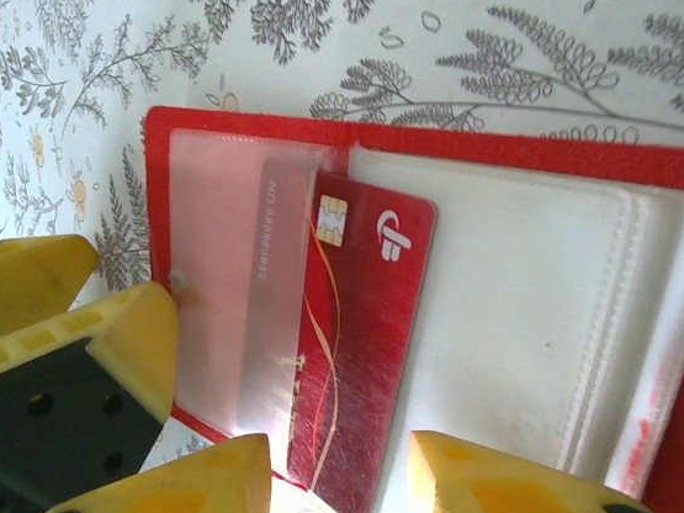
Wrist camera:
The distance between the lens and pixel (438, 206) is 10 cm.
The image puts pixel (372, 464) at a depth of 12 cm.
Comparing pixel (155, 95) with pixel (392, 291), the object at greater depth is pixel (155, 95).
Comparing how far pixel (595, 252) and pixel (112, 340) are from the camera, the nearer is pixel (595, 252).
